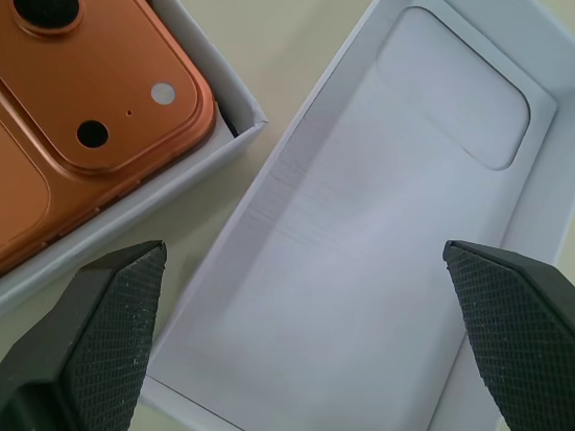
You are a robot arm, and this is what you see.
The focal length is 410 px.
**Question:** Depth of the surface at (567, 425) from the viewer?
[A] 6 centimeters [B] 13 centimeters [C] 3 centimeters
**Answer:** A

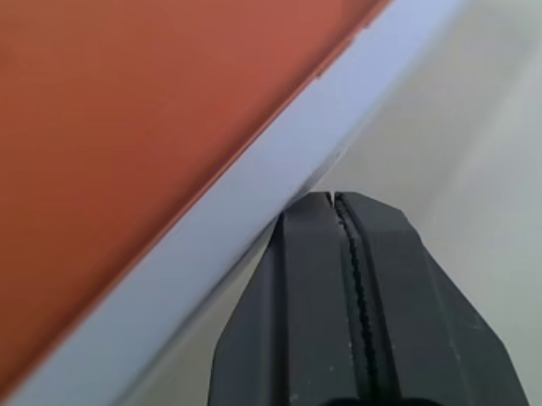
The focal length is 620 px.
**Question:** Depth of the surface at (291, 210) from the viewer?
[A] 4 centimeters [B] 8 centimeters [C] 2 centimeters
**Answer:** B

